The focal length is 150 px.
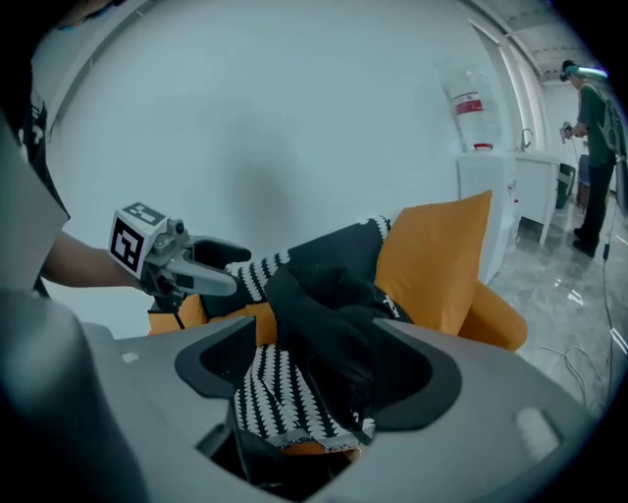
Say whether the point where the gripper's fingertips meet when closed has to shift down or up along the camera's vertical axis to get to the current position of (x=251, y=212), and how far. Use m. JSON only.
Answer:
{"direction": "up", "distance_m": 0.202}

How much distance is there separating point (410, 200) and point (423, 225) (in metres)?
0.289

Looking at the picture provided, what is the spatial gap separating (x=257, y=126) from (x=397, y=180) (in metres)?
0.656

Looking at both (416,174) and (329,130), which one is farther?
(416,174)

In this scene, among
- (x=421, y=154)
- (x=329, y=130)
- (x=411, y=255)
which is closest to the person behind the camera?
(x=411, y=255)

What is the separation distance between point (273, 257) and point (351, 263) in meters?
0.350

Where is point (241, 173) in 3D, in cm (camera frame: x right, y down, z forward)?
(-27.7, -29.9, 52.8)

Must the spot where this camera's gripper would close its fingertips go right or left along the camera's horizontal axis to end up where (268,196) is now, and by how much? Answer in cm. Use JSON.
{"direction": "left", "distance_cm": 16.8}

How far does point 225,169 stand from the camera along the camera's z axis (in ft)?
1.677

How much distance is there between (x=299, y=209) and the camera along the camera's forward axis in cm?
61.4

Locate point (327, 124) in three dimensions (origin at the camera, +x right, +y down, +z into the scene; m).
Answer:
(0.065, -0.497, 0.494)

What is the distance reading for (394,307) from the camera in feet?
1.043

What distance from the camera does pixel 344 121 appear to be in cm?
49.5

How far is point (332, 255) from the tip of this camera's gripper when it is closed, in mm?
549

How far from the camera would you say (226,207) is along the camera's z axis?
1.866ft

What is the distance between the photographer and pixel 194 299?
0.656 m

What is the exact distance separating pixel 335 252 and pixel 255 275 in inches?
14.17

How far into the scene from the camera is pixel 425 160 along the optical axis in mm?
586

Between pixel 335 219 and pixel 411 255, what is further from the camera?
pixel 335 219

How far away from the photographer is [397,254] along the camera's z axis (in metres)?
0.482

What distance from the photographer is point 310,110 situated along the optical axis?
0.466 m

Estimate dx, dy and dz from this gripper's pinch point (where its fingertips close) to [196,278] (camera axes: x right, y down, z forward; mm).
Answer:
(-135, -15, 49)

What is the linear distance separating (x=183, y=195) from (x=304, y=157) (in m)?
0.555

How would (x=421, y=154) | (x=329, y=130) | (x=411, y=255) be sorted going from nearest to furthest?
(x=411, y=255)
(x=329, y=130)
(x=421, y=154)

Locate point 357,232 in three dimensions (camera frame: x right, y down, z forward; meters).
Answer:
(0.208, -0.070, 0.646)

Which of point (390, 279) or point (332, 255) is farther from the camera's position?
point (332, 255)

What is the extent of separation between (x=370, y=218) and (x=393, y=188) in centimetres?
19.1
